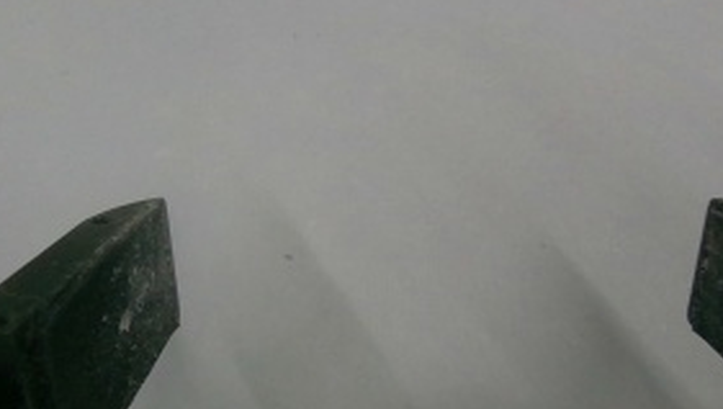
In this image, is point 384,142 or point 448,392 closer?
point 448,392

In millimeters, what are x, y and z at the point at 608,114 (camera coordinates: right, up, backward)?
(61, 22, -134)

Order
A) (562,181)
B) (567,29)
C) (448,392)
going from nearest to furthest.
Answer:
(448,392) < (562,181) < (567,29)

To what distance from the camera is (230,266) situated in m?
0.120

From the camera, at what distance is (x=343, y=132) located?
0.135 m

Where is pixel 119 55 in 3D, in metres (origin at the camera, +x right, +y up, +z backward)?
(-0.063, 0.039, -0.149)

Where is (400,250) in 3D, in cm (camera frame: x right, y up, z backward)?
(0.8, -1.0, -12.0)

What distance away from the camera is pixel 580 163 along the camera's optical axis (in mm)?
128

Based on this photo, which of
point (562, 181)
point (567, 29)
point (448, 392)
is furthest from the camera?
point (567, 29)

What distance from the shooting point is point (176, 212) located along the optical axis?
0.127m

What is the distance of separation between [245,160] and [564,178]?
0.243 feet

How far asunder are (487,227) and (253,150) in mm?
57

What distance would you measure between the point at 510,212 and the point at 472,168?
1.4 cm

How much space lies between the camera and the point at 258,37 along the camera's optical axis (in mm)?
150

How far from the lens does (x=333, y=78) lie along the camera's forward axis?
14.3 centimetres

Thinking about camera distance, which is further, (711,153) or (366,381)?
(711,153)

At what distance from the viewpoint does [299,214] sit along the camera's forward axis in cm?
12.5

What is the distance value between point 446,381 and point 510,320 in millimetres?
18

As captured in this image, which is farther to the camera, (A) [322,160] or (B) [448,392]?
(A) [322,160]

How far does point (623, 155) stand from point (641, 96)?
2.0 cm

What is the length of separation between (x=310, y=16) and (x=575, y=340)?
10.6 centimetres

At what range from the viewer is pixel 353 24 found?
0.151 m

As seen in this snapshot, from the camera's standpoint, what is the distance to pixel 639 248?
0.387 feet
